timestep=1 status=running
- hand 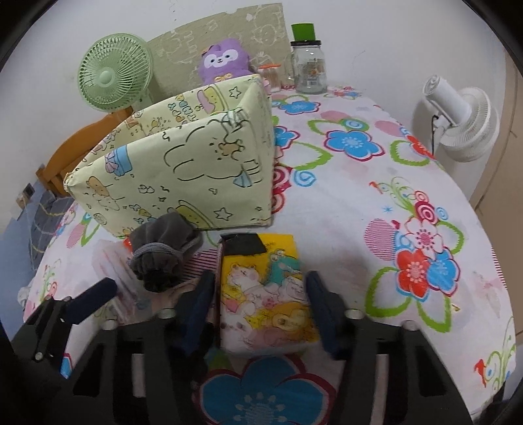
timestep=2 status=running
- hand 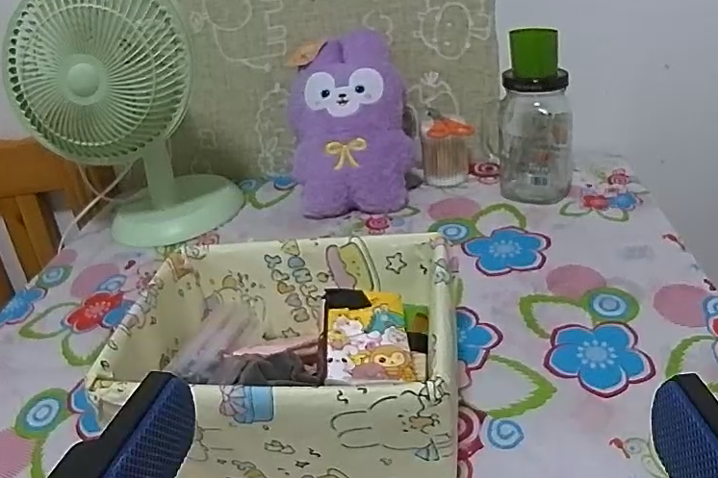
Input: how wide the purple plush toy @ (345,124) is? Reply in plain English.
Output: roughly 4.9 inches
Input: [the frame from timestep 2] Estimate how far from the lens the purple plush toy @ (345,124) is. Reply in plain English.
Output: It's about 25.2 inches away.
